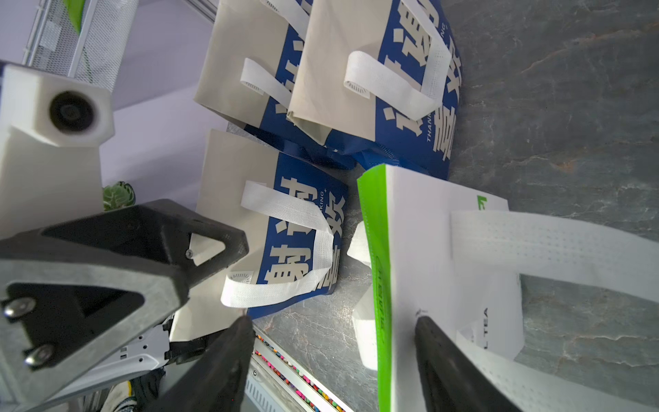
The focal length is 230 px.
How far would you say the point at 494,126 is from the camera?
323 millimetres

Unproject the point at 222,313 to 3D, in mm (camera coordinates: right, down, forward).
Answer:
(-117, 114, 248)

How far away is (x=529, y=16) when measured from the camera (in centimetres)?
32.0

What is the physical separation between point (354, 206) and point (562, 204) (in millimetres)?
278

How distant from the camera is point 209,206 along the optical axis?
0.229m

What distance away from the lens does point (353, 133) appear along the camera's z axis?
202mm

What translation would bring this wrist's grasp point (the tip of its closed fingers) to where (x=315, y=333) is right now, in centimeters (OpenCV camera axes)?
(-3.0, 18.3, 33.9)

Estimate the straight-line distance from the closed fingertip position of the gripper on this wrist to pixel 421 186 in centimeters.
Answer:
7.3

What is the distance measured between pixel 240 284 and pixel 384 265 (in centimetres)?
18.5

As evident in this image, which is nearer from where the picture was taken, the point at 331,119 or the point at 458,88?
the point at 331,119

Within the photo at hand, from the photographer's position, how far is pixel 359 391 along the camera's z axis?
0.372 metres

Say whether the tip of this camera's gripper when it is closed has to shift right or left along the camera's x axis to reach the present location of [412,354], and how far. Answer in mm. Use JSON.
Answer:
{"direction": "right", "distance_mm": 33}

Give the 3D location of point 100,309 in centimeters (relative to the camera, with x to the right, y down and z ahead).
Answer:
(-11.1, 4.9, 11.1)

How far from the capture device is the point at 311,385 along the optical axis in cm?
42.6

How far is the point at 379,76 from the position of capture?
206 mm

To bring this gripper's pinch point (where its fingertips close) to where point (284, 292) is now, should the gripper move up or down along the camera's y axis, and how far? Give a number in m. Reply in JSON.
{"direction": "down", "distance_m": 0.045}

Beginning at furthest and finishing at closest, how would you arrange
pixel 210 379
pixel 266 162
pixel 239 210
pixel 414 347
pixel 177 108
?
1. pixel 177 108
2. pixel 266 162
3. pixel 239 210
4. pixel 414 347
5. pixel 210 379

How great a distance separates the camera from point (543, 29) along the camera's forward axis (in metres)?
0.308

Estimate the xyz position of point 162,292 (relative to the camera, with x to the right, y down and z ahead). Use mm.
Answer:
(-72, 36, 98)

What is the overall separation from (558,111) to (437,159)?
16.0 centimetres

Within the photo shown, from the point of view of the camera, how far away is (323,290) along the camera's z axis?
0.375m

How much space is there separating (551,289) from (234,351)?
345mm

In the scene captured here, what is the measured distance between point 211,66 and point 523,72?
40.1 cm

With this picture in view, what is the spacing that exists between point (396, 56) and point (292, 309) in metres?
0.447

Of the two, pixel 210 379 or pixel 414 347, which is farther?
pixel 414 347

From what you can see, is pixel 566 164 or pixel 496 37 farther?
pixel 496 37

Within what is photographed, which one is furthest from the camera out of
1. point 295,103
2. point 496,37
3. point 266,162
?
point 496,37
